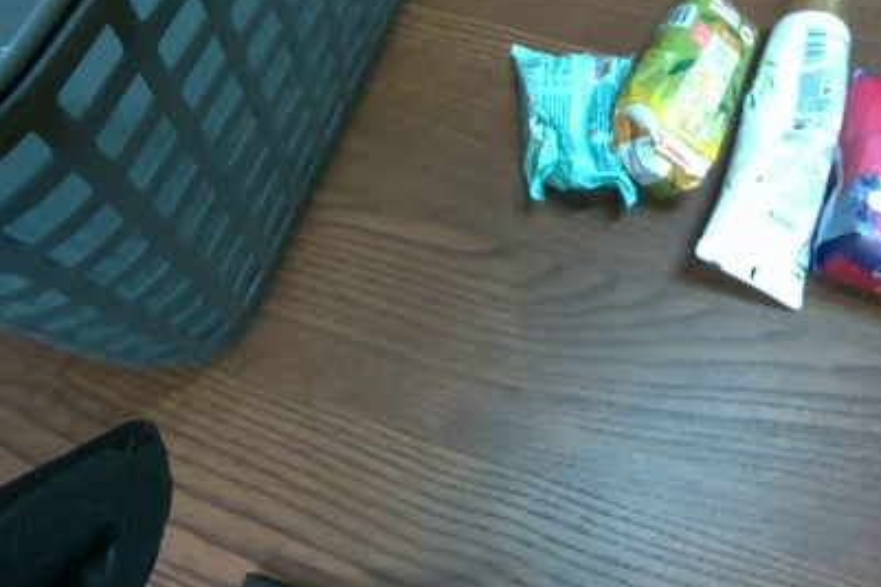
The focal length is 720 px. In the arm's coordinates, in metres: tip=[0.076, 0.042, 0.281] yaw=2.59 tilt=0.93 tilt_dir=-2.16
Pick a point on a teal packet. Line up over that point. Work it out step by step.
Teal packet: pixel (574, 84)
Going straight down, the gripper lands at: (495, 544)
Error right in the image ≈ 0.043 m
Error up in the image ≈ 0.265 m
Image right, in the arm's axes = (cos(yaw), sin(yaw)) = (cos(2.59), sin(2.59)) = (-0.852, 0.524)
Image up, in the arm's axes = (-sin(yaw), cos(yaw)) = (-0.524, -0.852)
Move = error right × image right + error up × image up = 0.043 × (-0.852, 0.524) + 0.265 × (-0.524, -0.852) = (-0.175, -0.203) m
Target = tip + move = (0.076, 0.042) + (-0.175, -0.203) = (-0.099, -0.161) m
Length of the move = √((-0.175)² + (-0.203)²) = 0.268 m
Lined up to begin with (within 0.02 m)? 0.268 ≥ 0.02, so no
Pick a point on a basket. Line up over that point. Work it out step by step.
Basket: pixel (75, 163)
Going straight down, the gripper lands at: (495, 544)
Error right in the image ≈ -0.124 m
Error up in the image ≈ 0.088 m
Image right, in the arm's axes = (cos(yaw), sin(yaw)) = (cos(2.59), sin(2.59)) = (-0.852, 0.524)
Image up, in the arm's axes = (-sin(yaw), cos(yaw)) = (-0.524, -0.852)
Move = error right × image right + error up × image up = -0.124 × (-0.852, 0.524) + 0.088 × (-0.524, -0.852) = (0.060, -0.140) m
Target = tip + move = (0.076, 0.042) + (0.060, -0.140) = (0.136, -0.098) m
Length of the move = √(0.060² + (-0.140)²) = 0.152 m
Lined up to begin with (within 0.02 m)? 0.152 ≥ 0.02, so no
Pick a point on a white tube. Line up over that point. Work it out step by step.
White tube: pixel (754, 242)
Going straight down, the gripper lands at: (495, 544)
Error right in the image ≈ 0.142 m
Error up in the image ≈ 0.156 m
Image right, in the arm's axes = (cos(yaw), sin(yaw)) = (cos(2.59), sin(2.59)) = (-0.852, 0.524)
Image up, in the arm's axes = (-sin(yaw), cos(yaw)) = (-0.524, -0.852)
Move = error right × image right + error up × image up = 0.142 × (-0.852, 0.524) + 0.156 × (-0.524, -0.852) = (-0.203, -0.059) m
Target = tip + move = (0.076, 0.042) + (-0.203, -0.059) = (-0.127, -0.017) m
Length of the move = √((-0.203)² + (-0.059)²) = 0.211 m
Lined up to begin with (within 0.02 m)? 0.211 ≥ 0.02, so no
